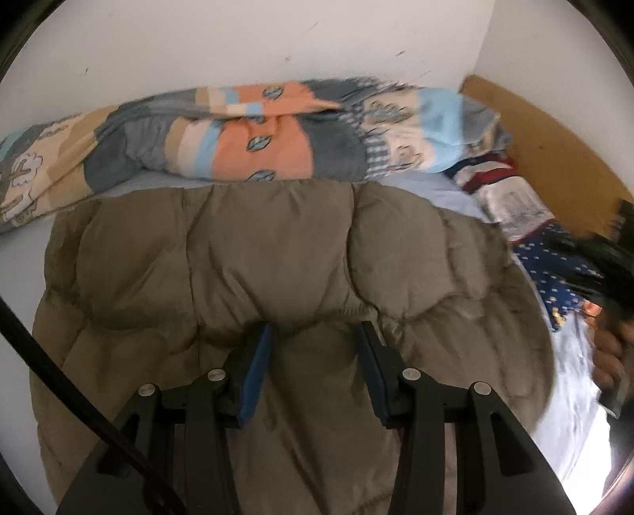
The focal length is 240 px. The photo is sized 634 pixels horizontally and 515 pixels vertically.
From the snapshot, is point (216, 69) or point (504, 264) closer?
point (504, 264)

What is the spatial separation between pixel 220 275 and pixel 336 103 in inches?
20.91

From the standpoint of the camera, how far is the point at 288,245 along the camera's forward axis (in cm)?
12.2

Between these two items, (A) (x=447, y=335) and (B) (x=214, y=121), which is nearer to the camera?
(A) (x=447, y=335)

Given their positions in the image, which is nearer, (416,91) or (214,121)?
(214,121)

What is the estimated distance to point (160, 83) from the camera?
514 mm

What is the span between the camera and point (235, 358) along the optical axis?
0.279ft

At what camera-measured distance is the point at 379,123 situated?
18.63 inches

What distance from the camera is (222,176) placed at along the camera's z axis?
14.88 inches

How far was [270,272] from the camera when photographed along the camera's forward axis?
0.116 metres

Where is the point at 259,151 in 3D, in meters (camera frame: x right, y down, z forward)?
(-0.095, -0.193, 0.374)

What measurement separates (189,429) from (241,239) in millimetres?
91

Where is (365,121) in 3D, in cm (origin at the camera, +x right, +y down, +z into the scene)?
(11.3, -32.7, 47.8)

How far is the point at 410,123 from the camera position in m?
0.478

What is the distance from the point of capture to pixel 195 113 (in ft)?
1.120

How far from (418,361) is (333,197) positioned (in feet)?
0.342

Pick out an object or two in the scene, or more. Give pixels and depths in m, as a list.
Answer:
- rolled quilt (270, 135): 0.385 m
